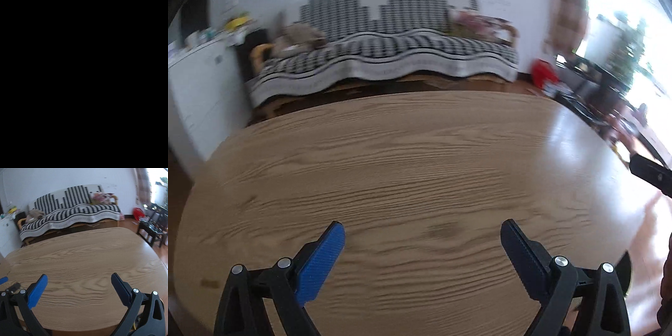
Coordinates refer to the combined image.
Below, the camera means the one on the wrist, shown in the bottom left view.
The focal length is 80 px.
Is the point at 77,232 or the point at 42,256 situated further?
the point at 77,232

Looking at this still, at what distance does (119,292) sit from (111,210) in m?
1.174

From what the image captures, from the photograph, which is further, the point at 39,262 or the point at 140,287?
the point at 39,262

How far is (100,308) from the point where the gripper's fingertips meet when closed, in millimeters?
148

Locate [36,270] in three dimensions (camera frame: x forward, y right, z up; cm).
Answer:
(33.3, -23.4, -9.1)

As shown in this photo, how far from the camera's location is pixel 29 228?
3.233 ft

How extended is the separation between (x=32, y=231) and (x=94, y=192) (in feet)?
4.381

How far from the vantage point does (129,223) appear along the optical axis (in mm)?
1584

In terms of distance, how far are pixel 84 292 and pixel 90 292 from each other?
0.019 m

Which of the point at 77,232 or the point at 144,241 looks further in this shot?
the point at 77,232

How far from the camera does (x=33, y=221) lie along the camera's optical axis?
1.090 m

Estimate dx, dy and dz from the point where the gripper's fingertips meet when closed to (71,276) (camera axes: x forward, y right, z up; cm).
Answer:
(15.8, -4.2, -5.7)

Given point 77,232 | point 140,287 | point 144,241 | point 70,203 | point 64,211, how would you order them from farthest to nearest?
1. point 70,203
2. point 64,211
3. point 77,232
4. point 144,241
5. point 140,287

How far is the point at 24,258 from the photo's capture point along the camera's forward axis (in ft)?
1.393

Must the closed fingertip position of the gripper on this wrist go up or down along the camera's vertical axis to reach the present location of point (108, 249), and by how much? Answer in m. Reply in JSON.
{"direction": "up", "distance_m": 0.048}

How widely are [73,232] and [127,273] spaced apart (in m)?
1.430

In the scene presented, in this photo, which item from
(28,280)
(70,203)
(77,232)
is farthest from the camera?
(70,203)

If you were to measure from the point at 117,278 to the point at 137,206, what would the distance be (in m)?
2.541

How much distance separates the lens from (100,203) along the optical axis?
3.704ft

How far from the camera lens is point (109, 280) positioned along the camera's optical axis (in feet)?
0.825

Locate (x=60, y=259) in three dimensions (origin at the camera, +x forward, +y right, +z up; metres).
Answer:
(0.366, -0.111, -0.037)

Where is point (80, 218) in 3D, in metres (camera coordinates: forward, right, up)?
(1.016, -0.048, 0.455)

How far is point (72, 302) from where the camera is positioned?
210 mm

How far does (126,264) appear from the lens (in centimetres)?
28.8

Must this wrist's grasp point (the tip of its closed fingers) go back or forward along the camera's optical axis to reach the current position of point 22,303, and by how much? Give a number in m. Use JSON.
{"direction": "back", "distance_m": 0.085}

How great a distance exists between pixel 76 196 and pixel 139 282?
1.613m

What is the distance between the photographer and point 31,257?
0.420m
